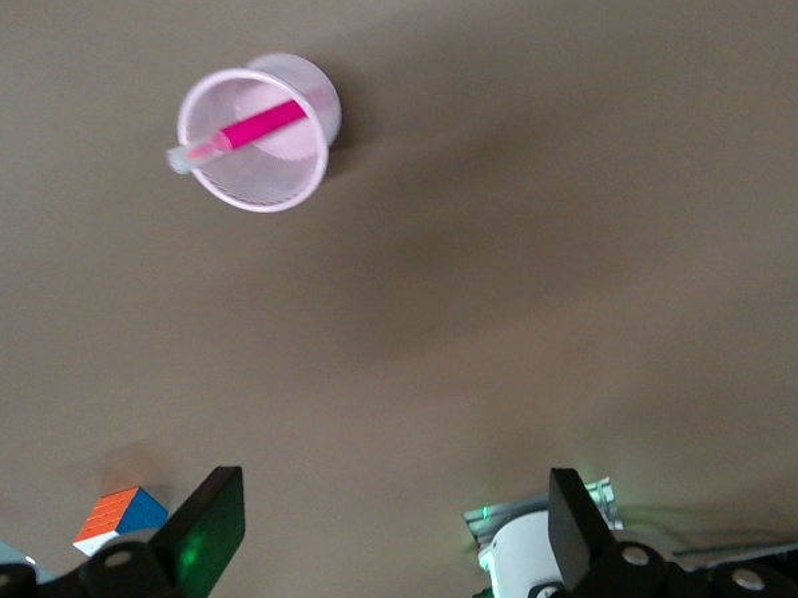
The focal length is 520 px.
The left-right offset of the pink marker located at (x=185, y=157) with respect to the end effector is 0.140 m left.
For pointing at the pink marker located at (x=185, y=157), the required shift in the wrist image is up.
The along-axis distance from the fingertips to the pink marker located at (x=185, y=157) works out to 0.161 m.
